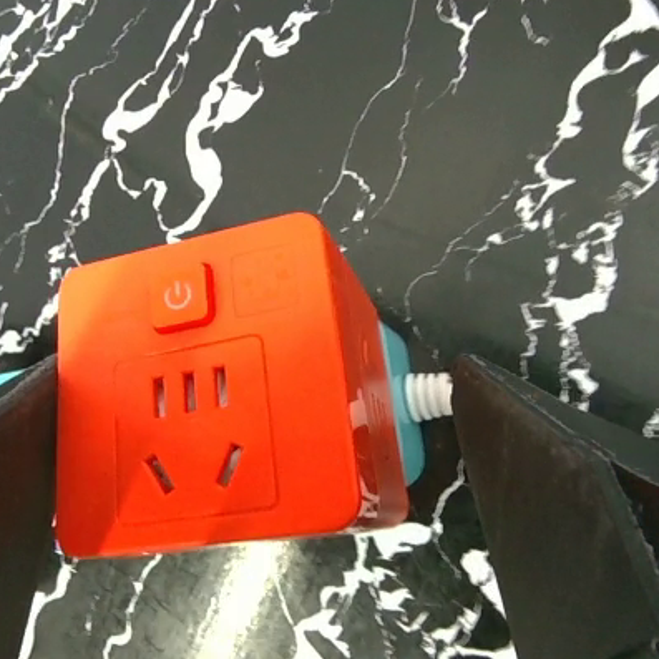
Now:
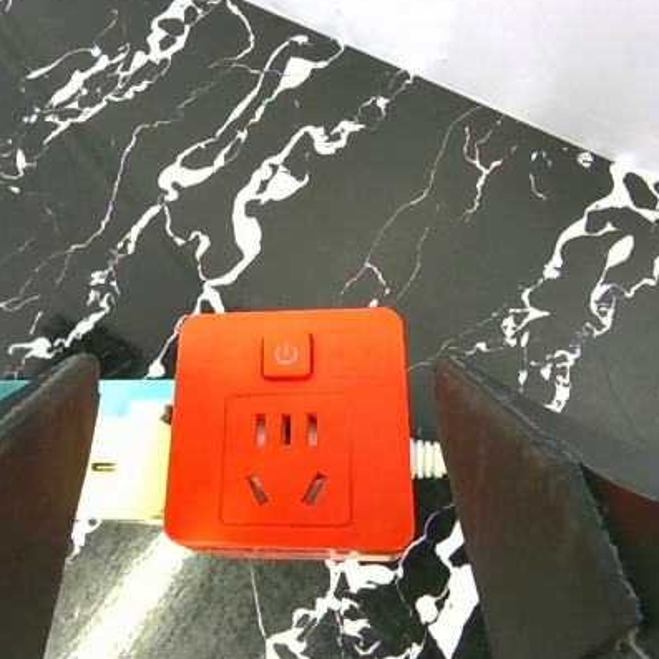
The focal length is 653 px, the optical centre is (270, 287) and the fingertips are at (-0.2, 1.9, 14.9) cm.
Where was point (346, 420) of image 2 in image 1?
[260, 369]
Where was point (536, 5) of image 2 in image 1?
out of view
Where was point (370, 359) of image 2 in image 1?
[286, 283]
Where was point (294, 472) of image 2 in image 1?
[202, 446]
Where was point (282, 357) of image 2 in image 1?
[173, 301]
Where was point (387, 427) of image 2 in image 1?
[314, 369]
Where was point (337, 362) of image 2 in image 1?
[244, 295]
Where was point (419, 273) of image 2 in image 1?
[406, 167]
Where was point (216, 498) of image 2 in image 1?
[112, 493]
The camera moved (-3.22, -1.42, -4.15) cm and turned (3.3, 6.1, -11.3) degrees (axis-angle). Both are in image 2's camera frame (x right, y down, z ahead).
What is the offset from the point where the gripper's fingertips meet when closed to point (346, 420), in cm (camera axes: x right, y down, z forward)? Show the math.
Match in image 1: (260, 369)
Lens distortion: small
Without the rotation = (260, 369) rotated by (-3.3, -6.1, 11.3) degrees = (170, 398)
Shift in x = 170 - 346 = -176 px
Pixels from centre = 170 - 270 = -100 px
Depth = (focal length · move right - pixels from centre · move ahead) / shift = (653 · (-3.22) - (-100) · (-4.15)) / (-176) = (-2102.66 - 415) / (-176) = -2517.66 / (-176) = 14.3 cm
Right of the camera = (x - centre x) · depth / focal length = (346 - 270) · 14.3 / 653 = 1.7 cm
Down from the camera = (y - centre y) · depth / focal length = (420 - 287) · 14.3 / 653 = 2.9 cm
From the fingertips = (right, down, depth) - fingertips = (1.7, 2.9, 14.3) - (-0.2, 1.9, 14.9) = (1.9, 1.0, -0.6) cm
Between the fingers? yes
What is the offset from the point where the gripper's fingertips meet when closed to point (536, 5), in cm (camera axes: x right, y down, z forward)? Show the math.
Match in image 1: out of view, so can't triangulate
Depth ≈ 22.3 cm
Right of the camera = (x - centre x) · depth / focal length = (536 - 270) · 22.3 / 653 = 9.1 cm
Down from the camera = (y - centre y) · depth / focal length = (5 - 287) · 22.3 / 653 = -9.6 cm
From the fingertips = (right, down, depth) - fingertips = (9.1, -9.6, 22.3) - (-0.2, 1.9, 14.9) = (9.3, -11.5, 7.4) cm
Between the fingers? no
